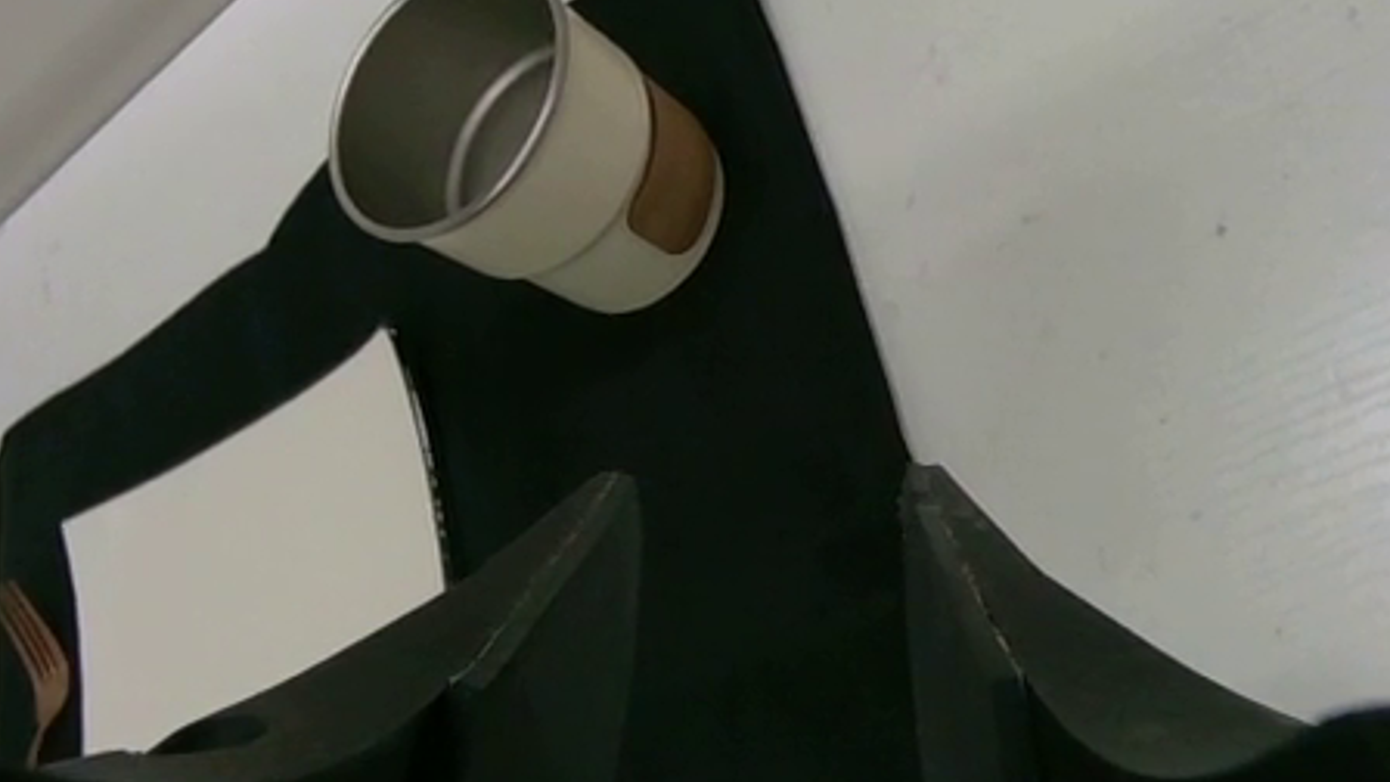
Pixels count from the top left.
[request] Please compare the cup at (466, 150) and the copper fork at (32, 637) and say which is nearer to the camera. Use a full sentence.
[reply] Looking at the cup at (466, 150) and the copper fork at (32, 637), what sits nearer the lens is the cup.
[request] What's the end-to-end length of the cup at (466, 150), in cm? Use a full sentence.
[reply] The estimate for the length of the cup at (466, 150) is 10.4 cm.
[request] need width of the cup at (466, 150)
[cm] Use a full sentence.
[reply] The width across the cup at (466, 150) works out to 6.9 cm.
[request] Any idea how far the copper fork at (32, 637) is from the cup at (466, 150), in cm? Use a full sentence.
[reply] Between the copper fork at (32, 637) and the cup at (466, 150), the distance is 33.2 cm.
